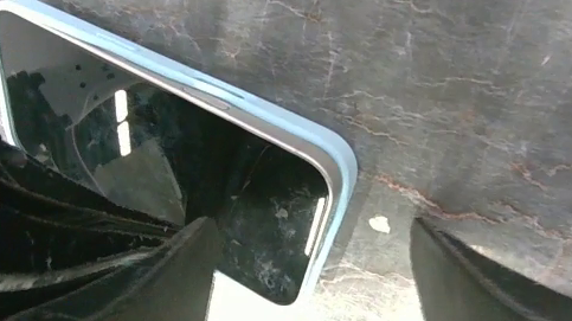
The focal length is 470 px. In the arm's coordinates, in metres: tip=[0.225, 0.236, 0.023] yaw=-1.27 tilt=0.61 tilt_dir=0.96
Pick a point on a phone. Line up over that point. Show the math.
Phone: pixel (177, 145)
Where the gripper would land: (318, 225)
Offset right in the image ≈ -0.053 m
Offset up in the image ≈ 0.021 m
Image right, in the arm's axes = (cos(yaw), sin(yaw)) = (cos(-1.27), sin(-1.27)) = (0.296, -0.955)
Image up, in the arm's axes = (-sin(yaw), cos(yaw)) = (0.955, 0.296)
Move = offset right * image right + offset up * image up = -0.053 * (0.296, -0.955) + 0.021 * (0.955, 0.296) = (0.004, 0.057) m
Target = tip + move = (0.225, 0.236) + (0.004, 0.057) = (0.229, 0.293) m
Distance to move = sqrt(0.004^2 + 0.057^2) = 0.057 m
Lined up to begin with (within 0.02 m)? 0.057 >= 0.02, so no
